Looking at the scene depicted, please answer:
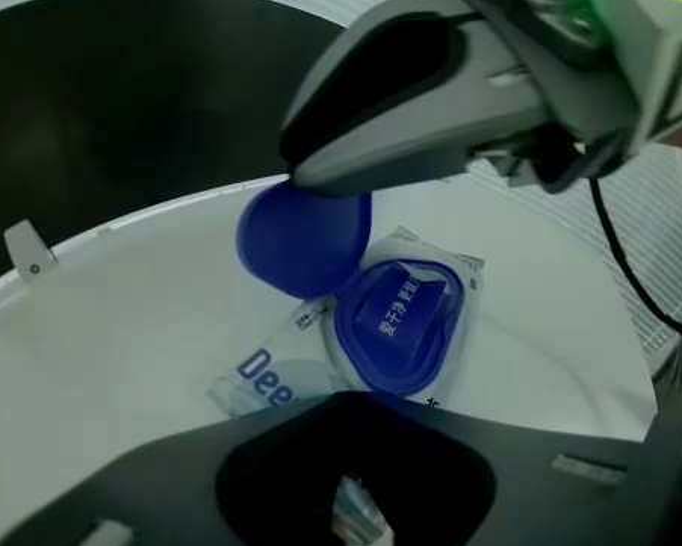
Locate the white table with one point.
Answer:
[93, 356]

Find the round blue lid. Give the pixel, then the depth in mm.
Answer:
(303, 236), 123 mm

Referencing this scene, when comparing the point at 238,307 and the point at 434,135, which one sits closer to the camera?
the point at 434,135

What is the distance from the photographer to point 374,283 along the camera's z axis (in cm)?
15.0

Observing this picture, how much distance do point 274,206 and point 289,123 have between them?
1.59 inches

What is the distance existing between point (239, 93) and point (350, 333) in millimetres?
298

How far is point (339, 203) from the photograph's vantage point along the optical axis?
13.6cm

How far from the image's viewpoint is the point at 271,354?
0.398 feet

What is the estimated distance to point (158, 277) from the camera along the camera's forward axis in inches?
6.64

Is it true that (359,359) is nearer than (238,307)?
Yes

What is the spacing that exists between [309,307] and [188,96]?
0.858ft

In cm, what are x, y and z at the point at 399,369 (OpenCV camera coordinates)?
(3.4, 5.6, 12.3)

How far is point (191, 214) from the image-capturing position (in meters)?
0.252

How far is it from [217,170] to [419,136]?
0.957 ft

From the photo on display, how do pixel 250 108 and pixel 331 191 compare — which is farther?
pixel 250 108

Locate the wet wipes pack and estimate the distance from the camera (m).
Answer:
(272, 380), 0.114 m

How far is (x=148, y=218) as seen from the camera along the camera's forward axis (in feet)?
0.766

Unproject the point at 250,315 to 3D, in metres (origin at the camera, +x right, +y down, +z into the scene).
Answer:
(-0.066, 0.030, 0.157)

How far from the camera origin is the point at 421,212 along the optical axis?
359mm

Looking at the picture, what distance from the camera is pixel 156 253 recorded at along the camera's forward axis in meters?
0.190
